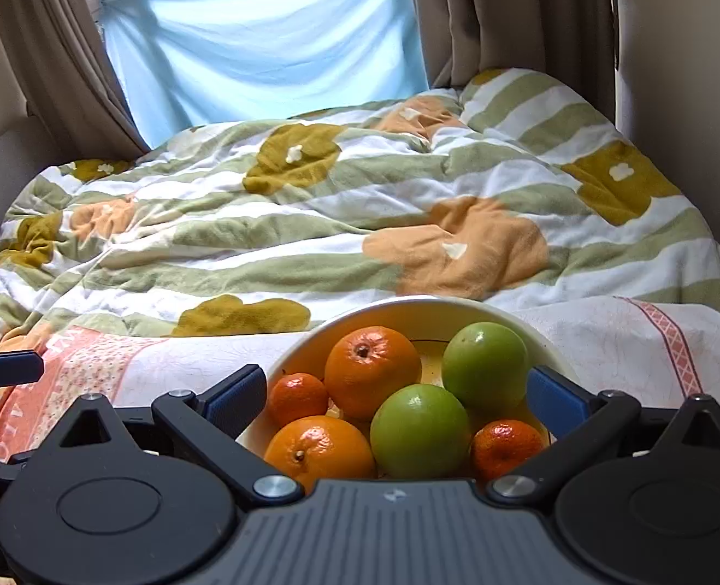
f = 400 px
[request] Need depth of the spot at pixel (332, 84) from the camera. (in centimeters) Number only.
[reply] 129.8
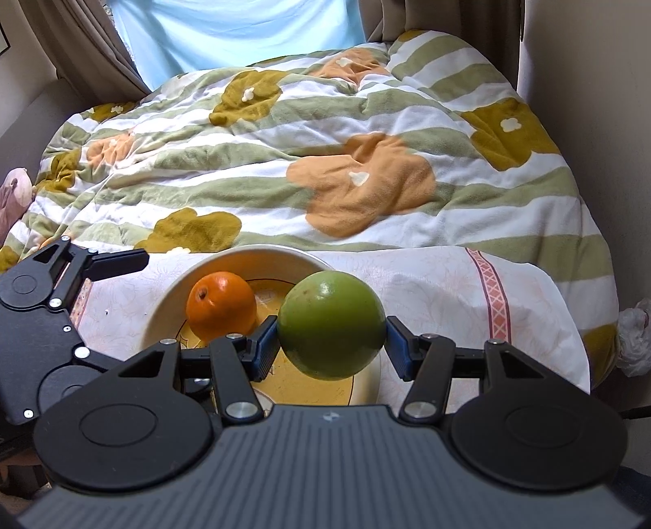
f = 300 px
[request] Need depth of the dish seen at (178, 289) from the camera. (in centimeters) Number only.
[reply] 24.3
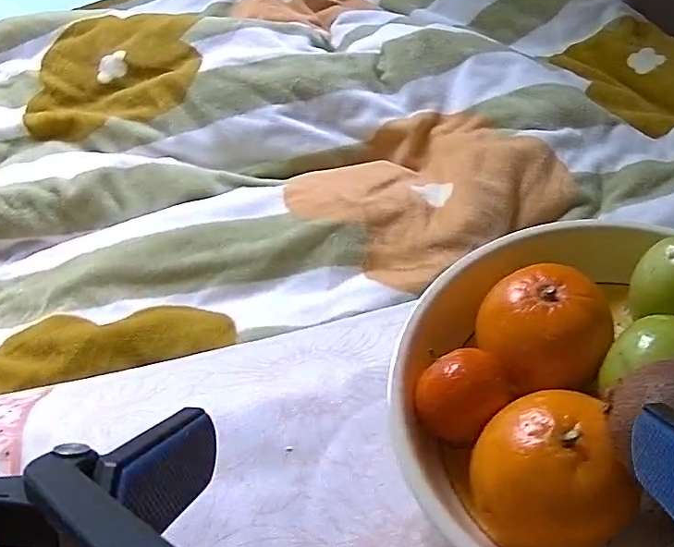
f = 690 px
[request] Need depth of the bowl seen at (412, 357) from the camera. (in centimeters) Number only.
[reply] 27.8
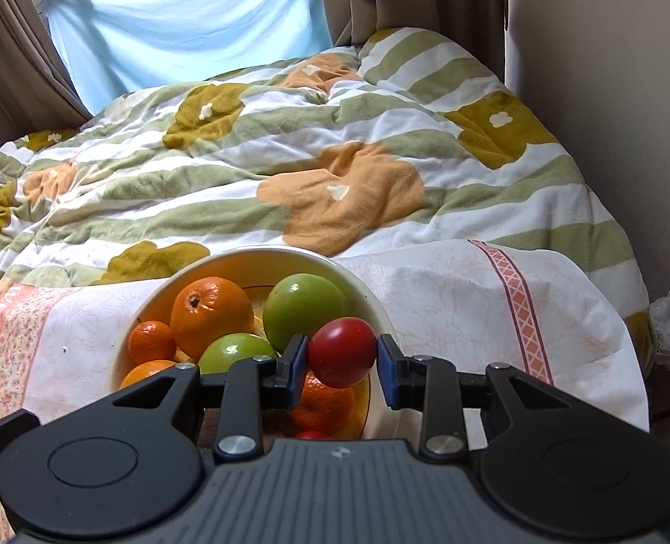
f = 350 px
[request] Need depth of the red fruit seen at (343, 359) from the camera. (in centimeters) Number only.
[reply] 12.8
